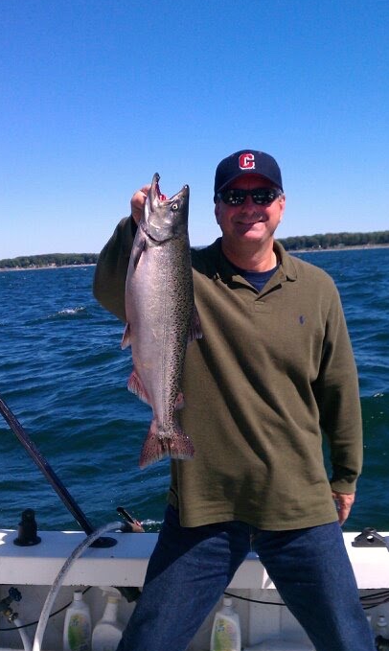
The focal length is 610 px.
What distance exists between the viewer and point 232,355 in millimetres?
2755

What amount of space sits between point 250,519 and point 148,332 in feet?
3.16

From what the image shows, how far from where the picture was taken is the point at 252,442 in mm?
2737

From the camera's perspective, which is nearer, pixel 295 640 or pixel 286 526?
pixel 286 526

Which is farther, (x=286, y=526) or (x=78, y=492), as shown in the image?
(x=78, y=492)

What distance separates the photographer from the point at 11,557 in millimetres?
3311

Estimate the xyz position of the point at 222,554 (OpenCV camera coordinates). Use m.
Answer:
(0.13, 1.05, 2.81)

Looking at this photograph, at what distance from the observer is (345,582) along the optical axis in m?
2.75

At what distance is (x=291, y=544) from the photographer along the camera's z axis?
2772 millimetres

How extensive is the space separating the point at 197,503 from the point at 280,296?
39.8 inches

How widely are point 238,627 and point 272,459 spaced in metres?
1.22

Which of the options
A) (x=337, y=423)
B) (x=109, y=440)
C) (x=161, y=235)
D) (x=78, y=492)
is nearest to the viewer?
(x=161, y=235)

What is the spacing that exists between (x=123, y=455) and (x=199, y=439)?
233 inches

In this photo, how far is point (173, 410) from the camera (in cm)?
273

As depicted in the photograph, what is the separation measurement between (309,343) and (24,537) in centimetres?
197

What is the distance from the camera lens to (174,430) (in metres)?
2.70

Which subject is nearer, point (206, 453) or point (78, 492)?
point (206, 453)

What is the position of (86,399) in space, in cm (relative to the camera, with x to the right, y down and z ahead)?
(-199, 136, 1127)

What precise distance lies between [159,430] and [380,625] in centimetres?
183

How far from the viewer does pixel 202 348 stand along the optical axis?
9.13ft

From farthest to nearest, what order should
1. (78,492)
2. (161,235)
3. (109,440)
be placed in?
(109,440) > (78,492) > (161,235)

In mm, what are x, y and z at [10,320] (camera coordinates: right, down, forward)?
(-7632, -201, 25286)

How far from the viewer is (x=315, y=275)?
116 inches
